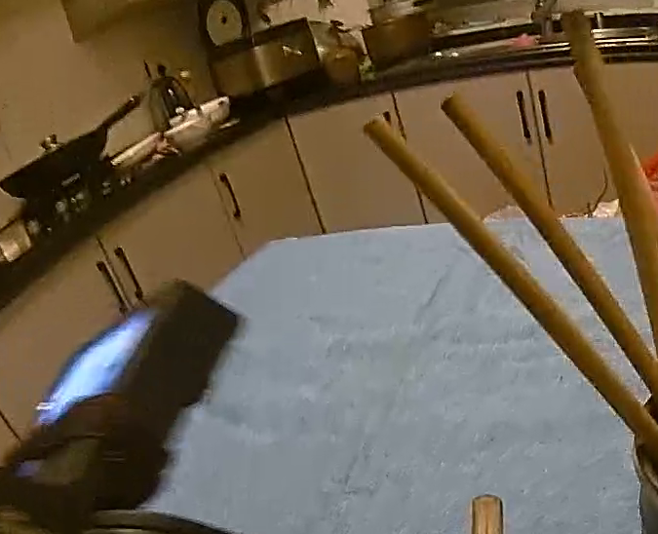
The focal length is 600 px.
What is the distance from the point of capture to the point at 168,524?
0.133 m

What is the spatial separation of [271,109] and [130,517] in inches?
66.32

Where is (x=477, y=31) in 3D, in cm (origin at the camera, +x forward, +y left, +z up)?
(186.9, -43.1, 81.0)

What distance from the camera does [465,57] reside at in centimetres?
155.1

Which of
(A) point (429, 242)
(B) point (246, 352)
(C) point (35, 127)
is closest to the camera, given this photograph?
(B) point (246, 352)

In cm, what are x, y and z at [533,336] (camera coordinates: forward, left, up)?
(39.4, -14.0, -4.6)

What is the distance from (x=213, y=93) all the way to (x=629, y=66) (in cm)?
131.9

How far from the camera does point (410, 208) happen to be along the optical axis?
5.667 ft

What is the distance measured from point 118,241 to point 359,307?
35.83 inches

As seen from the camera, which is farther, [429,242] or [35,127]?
[35,127]

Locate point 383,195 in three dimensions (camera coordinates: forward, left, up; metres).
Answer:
(1.753, -0.151, 0.210)

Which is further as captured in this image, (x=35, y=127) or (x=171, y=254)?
(x=35, y=127)

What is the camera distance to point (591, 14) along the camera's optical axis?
1683 millimetres

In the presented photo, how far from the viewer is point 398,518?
288 mm

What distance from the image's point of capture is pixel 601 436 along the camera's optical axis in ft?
0.954

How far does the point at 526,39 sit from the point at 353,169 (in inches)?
23.94

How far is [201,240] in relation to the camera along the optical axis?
4.853ft

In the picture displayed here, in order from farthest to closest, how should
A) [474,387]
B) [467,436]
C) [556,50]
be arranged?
[556,50] → [474,387] → [467,436]

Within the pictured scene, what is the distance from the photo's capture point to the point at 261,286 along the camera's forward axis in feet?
2.067

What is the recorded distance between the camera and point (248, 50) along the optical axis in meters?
1.675

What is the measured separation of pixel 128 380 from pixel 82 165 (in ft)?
4.778

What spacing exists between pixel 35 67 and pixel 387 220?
1.214 m

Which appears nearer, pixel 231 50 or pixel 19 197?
pixel 19 197
